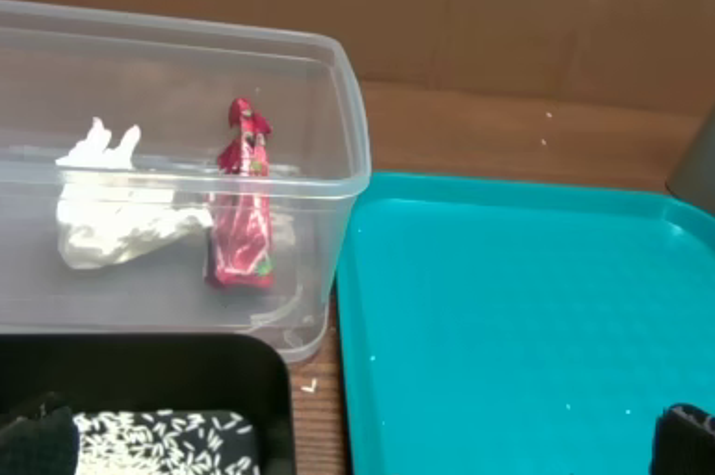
If the hand keeps moving straight where it points, how far until the fingertips are level with the teal tray near (541, 307) (m)?
~0.235 metres.
I need to line up with the teal tray near (541, 307). How far sideways (m)?
Right by 0.106 metres.
